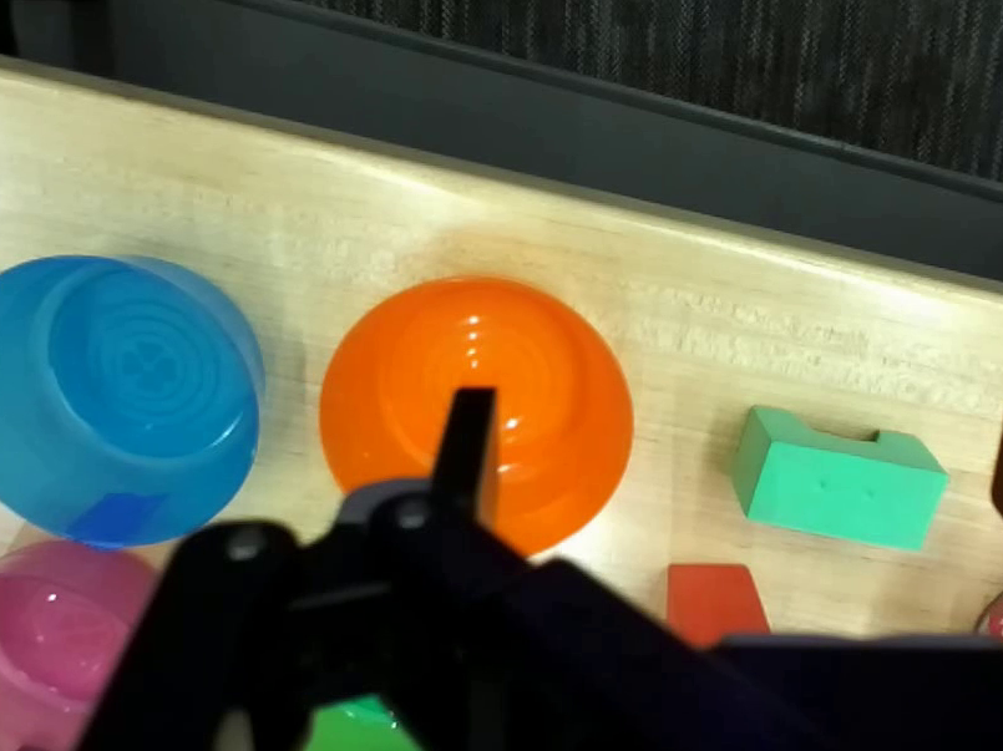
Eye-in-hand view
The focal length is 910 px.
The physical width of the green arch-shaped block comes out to 4.2 cm.
